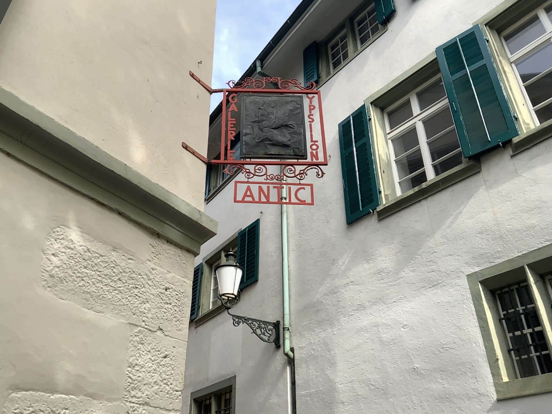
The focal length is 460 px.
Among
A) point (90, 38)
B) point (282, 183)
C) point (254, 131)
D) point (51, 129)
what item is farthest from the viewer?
point (254, 131)

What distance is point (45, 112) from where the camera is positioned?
185 centimetres

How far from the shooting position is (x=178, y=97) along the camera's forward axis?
8.73 ft

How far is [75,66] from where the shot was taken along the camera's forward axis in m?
2.06

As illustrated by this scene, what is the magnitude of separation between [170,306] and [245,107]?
4.49ft

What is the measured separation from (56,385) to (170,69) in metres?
1.81

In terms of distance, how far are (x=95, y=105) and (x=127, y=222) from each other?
0.56 metres

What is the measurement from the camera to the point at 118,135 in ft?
7.03

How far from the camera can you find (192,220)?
7.56 feet

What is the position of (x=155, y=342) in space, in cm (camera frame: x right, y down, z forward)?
(-49, 57, 195)

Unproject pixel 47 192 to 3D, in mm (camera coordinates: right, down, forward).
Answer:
(-839, -58, 1726)

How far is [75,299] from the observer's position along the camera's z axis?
5.57 ft

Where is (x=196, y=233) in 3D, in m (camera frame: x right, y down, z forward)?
(-0.38, 0.13, 2.34)

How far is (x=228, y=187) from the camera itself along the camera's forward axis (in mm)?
2582

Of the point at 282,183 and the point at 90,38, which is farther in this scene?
the point at 282,183

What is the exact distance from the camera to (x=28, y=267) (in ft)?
5.18

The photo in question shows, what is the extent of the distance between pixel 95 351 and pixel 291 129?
1.67 metres

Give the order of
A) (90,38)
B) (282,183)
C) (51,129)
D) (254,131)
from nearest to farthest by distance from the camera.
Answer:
(51,129), (90,38), (282,183), (254,131)

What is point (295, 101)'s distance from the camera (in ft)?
9.65

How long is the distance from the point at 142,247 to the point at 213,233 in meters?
0.44

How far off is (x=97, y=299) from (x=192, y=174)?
0.95 m

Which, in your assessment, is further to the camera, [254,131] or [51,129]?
[254,131]
